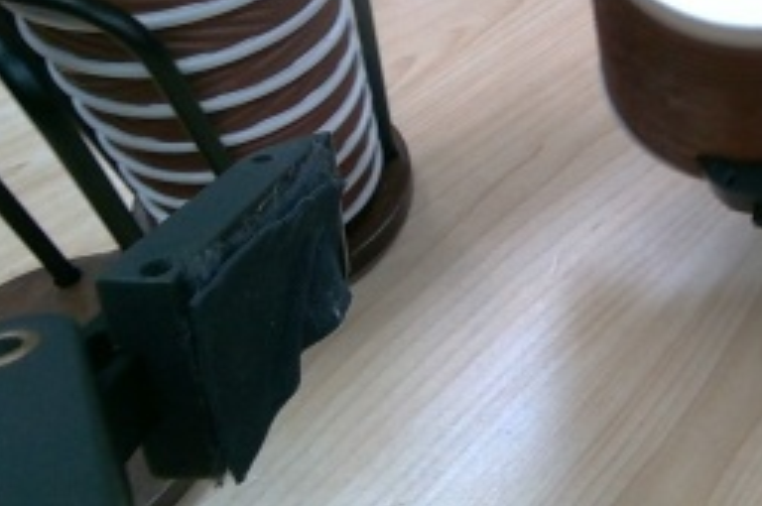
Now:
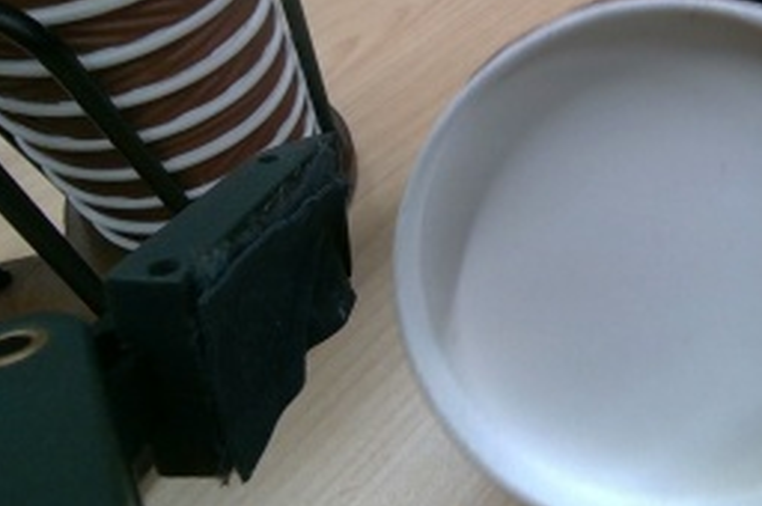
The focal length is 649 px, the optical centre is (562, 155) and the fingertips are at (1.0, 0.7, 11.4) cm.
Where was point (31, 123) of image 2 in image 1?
[119, 123]
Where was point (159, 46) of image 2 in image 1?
[249, 53]
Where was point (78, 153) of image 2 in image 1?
[159, 154]
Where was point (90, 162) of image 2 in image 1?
[169, 163]
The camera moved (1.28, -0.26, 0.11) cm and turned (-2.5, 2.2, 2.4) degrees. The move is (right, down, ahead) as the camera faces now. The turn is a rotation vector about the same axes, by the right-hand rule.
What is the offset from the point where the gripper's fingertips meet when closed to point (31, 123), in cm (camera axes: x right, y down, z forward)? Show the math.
Match in image 1: (119, 123)
Lens distortion: small
Without the rotation = (119, 123) rotated by (2.5, -2.2, -2.4) degrees = (79, 113)
Shift in x = 79 − 31 = 48 px
Pixels from centre = 79 − 562 = -483 px
Depth = (focal length × move right − pixels from centre × move ahead) / shift = (649 × 1.28 − (-483) × 0.11) / 48 = (830.72 − (-53.13)) / 48 = 883.85 / 48 = 18.4 cm
Right of the camera ≈ -15.3 cm
Down from the camera ≈ -0.9 cm
From the fingertips = (right, down, depth) − fingertips = (-15.3, -0.9, 18.4) − (1.0, 0.7, 11.4) = (-16.3, -1.6, 7.0) cm
Between the fingers? no
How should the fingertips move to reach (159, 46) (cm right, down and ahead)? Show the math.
Match in image 1: (249, 53)
Lens distortion: small
Without the rotation = (249, 53) rotated by (2.5, -2.2, -2.4) degrees = (210, 36)
Shift in x = 210 − 159 = 51 px
Pixels from centre = 210 − 562 = -352 px
Depth = (focal length × move right − pixels from centre × move ahead) / shift = (649 × 1.28 − (-352) × 0.11) / 51 = (830.72 − (-38.72)) / 51 = 869.44 / 51 = 17.0 cm
Right of the camera = (x − centre x) × depth / focal length = (159 − 562) × 17.0 / 649 = -10.6 cm
Down from the camera = (y − centre y) × depth / focal length = (46 − 155) × 17.0 / 649 = -2.9 cm
From the fingertips = (right, down, depth) − fingertips = (-10.6, -2.9, 17.0) − (1.0, 0.7, 11.4) = (-11.6, -3.6, 5.6) cm
Between the fingers? no
